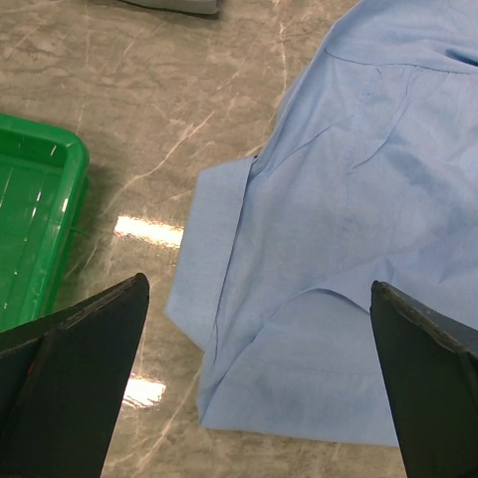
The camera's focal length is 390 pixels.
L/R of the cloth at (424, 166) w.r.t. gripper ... Right
